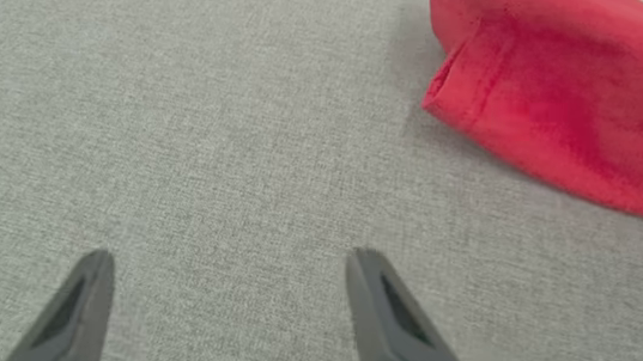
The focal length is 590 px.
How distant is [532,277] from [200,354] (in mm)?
109

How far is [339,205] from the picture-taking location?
0.206 m

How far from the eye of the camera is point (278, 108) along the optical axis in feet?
0.774

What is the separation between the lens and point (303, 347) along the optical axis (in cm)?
16.8

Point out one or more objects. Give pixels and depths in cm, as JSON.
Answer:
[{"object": "garment", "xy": [606, 108], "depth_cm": 22.1}]

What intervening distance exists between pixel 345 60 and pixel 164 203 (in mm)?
117

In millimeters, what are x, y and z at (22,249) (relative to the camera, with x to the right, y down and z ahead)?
(-93, 21, 169)

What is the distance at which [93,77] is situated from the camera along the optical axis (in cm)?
23.1

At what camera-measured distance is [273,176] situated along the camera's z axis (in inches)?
8.22

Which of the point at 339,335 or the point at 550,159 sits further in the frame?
the point at 550,159

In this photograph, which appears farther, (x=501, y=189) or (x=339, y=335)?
(x=501, y=189)

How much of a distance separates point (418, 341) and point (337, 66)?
192 mm

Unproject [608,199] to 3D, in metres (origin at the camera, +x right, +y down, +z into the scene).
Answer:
(0.100, 0.007, 0.226)

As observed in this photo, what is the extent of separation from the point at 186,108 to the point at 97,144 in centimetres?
3.9

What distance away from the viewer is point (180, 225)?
0.614 feet

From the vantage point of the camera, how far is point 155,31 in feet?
0.866

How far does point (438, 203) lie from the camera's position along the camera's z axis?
0.703 feet

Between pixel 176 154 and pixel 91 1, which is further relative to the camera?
pixel 91 1
